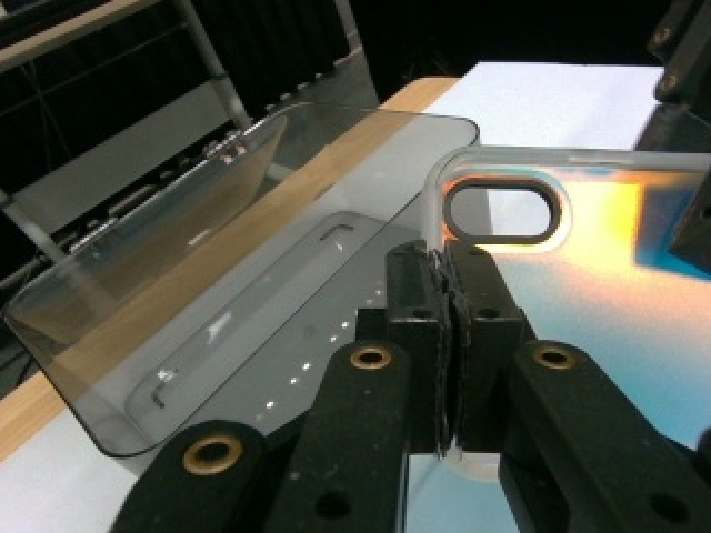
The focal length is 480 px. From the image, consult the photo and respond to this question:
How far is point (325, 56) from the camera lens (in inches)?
94.59

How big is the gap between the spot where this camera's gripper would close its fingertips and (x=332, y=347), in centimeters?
10.9

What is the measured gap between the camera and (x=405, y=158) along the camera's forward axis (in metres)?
0.322

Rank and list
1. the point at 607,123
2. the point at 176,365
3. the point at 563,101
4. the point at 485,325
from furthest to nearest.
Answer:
the point at 563,101
the point at 607,123
the point at 176,365
the point at 485,325

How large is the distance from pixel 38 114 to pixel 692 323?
1.908 meters

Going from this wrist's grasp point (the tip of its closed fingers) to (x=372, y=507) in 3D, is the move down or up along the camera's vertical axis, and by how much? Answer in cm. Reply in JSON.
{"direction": "down", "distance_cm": 1.6}

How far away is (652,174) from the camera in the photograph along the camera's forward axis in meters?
0.099

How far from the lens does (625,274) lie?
0.100 metres

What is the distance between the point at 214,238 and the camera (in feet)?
1.199

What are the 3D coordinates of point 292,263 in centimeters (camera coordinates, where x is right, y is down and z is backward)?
(-4.9, -0.3, -38.6)

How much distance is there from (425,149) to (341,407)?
261mm

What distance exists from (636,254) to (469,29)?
136.2 cm

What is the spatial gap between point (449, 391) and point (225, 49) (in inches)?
88.62

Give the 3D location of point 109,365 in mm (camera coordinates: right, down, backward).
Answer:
(-168, 68, -342)

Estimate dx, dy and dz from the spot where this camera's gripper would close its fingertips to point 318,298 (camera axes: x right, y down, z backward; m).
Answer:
(-0.032, 0.005, -0.085)

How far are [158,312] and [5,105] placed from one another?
1.603m

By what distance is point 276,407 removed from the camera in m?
0.201

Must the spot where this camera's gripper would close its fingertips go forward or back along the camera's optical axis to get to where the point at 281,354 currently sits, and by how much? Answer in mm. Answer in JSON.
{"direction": "forward", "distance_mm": 80}

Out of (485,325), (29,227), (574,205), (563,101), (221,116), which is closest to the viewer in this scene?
(485,325)

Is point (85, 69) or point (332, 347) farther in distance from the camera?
point (85, 69)

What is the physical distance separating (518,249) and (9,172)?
1827mm

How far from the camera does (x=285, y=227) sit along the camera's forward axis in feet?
1.330

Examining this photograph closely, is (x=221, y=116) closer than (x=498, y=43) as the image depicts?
No

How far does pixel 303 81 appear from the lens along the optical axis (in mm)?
2370

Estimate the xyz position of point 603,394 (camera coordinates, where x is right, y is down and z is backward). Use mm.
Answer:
(31, 16, -58)

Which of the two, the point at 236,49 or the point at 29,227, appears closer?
the point at 29,227

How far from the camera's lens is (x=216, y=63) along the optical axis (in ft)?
5.597
